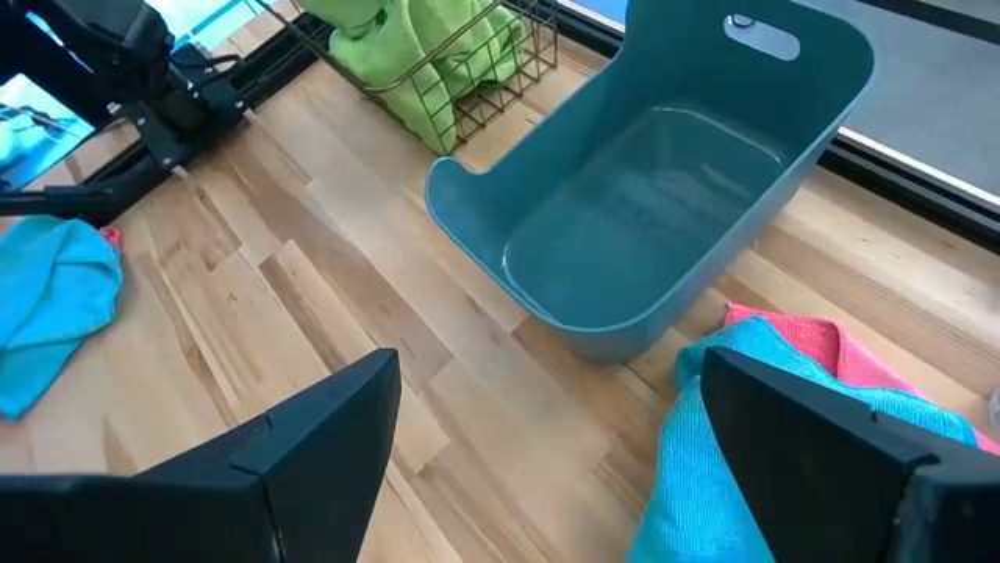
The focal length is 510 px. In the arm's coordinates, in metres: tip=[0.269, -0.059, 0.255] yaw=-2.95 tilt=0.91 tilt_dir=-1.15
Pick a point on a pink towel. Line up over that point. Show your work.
Pink towel: at (814, 335)
Going straight down, the gripper lands at: (640, 502)
Error right in the image ~ 0.130 m
Error up in the image ~ 0.102 m
Image right, in the arm's axes = (cos(yaw), sin(yaw)) = (cos(-2.95), sin(-2.95)) = (-0.982, -0.190)
Image up, in the arm's axes = (-sin(yaw), cos(yaw)) = (0.190, -0.982)
Move = error right * image right + error up * image up = 0.130 * (-0.982, -0.190) + 0.102 * (0.190, -0.982) = (-0.108, -0.125) m
Goal = tip + move = (0.269, -0.059) + (-0.108, -0.125) = (0.161, -0.184) m
Distance to move = sqrt((-0.108)**2 + (-0.125)**2) = 0.165 m
Lined up before the move (within 0.02 m)? 0.165 >= 0.02, so no
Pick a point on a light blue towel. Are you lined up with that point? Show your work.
Light blue towel: at (696, 526)
Going straight down, the gripper lands at: (640, 502)
Error right in the image ~ 0.031 m
Error up in the image ~ -0.018 m
Image right, in the arm's axes = (cos(yaw), sin(yaw)) = (cos(-2.95), sin(-2.95)) = (-0.982, -0.190)
Image up, in the arm's axes = (-sin(yaw), cos(yaw)) = (0.190, -0.982)
Move = error right * image right + error up * image up = 0.031 * (-0.982, -0.190) + (-0.018) * (0.190, -0.982) = (-0.034, 0.012) m
Goal = tip + move = (0.269, -0.059) + (-0.034, 0.012) = (0.235, -0.047) m
Distance to move = sqrt((-0.034)**2 + 0.012**2) = 0.036 m
Lined up (within 0.02 m)? 0.036 >= 0.02, so no
